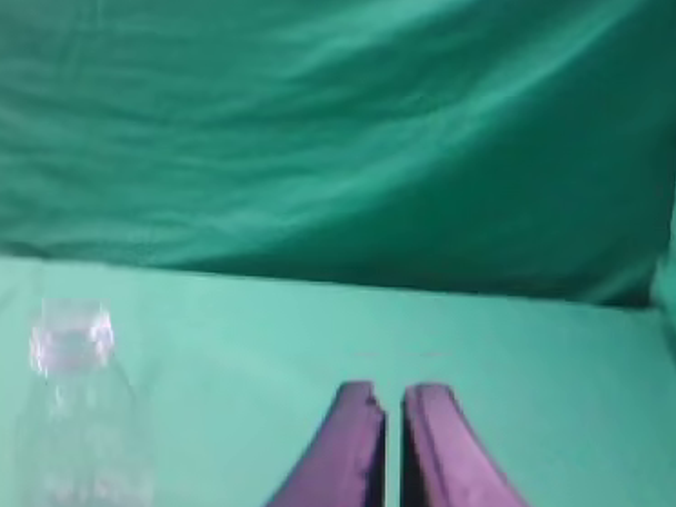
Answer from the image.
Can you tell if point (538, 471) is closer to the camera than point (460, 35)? yes
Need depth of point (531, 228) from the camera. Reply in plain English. I'd say 29.9 in.
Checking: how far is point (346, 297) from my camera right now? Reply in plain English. Estimated at 29.6 in.
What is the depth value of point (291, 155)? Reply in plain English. 29.8 in from the camera.
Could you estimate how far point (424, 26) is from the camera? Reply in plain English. I'd estimate 27.1 in.
